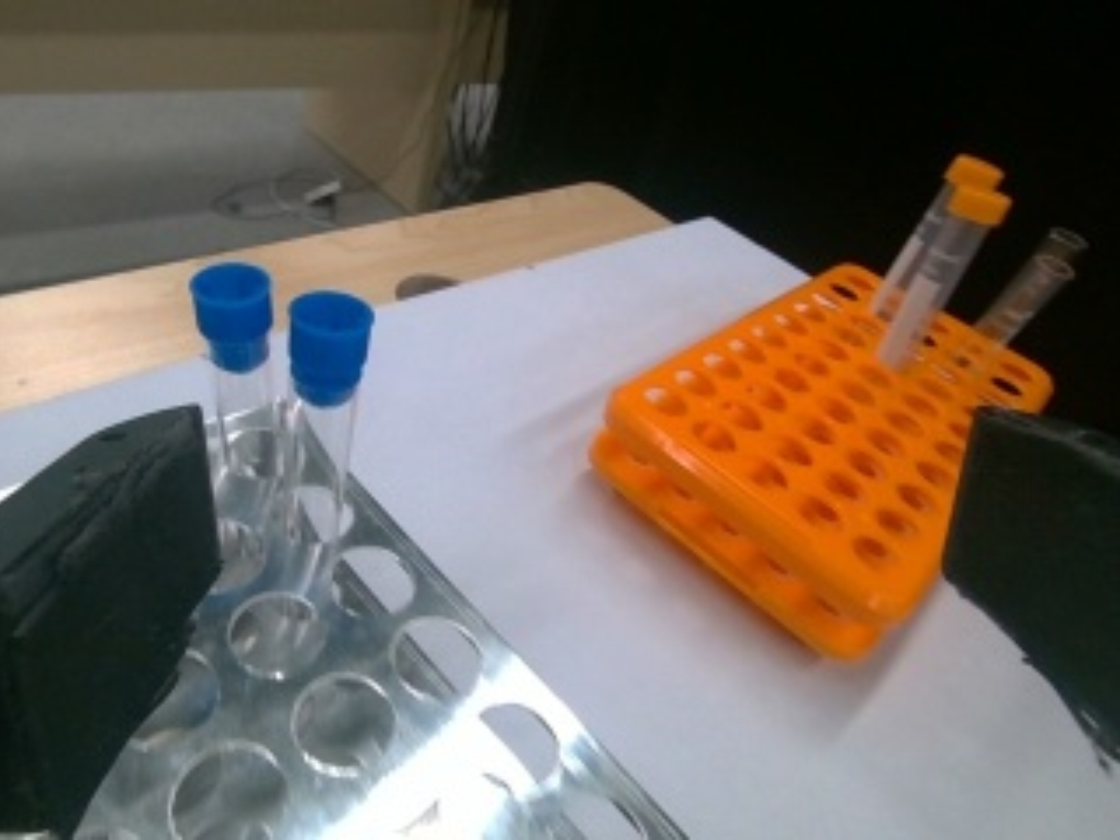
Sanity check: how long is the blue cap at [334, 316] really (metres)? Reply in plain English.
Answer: In real life, the blue cap at [334, 316] is about 0.023 m long.
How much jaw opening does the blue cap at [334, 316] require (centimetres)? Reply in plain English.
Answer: To fit around the blue cap at [334, 316], the fingers should spread 1.4 cm.
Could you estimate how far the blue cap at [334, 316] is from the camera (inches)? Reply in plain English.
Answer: The range from the camera to the blue cap at [334, 316] is 5.9 in.
